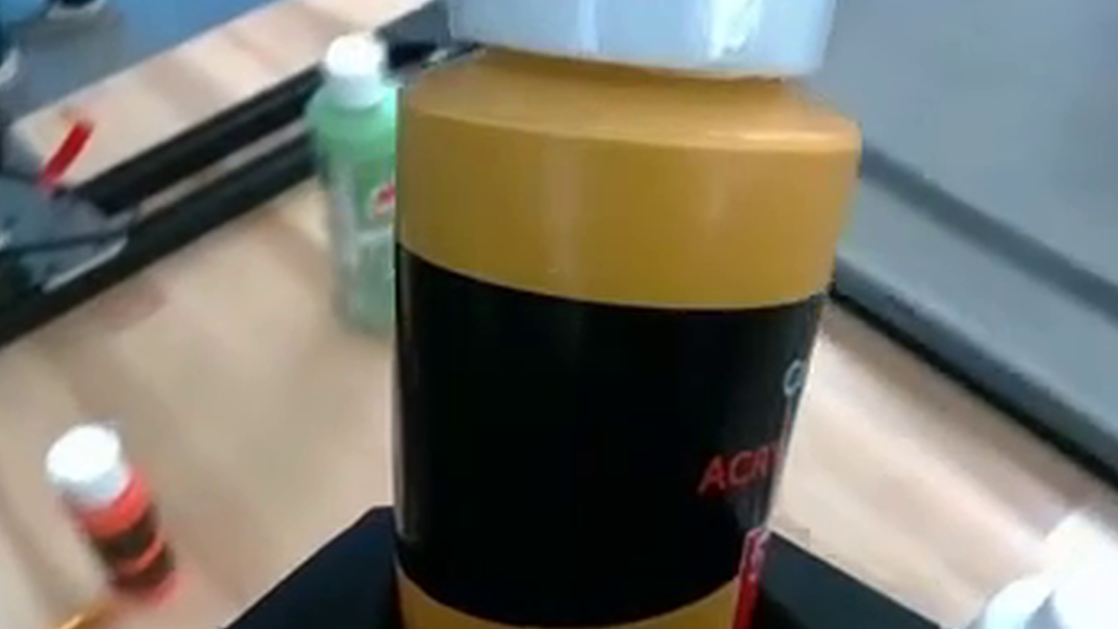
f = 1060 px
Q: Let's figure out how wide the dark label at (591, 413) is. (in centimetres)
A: Approximately 2.7 cm.
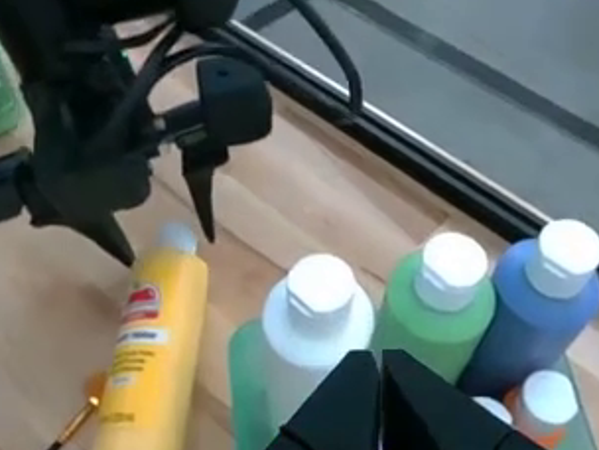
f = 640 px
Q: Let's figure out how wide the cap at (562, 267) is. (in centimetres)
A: Approximately 2.5 cm.
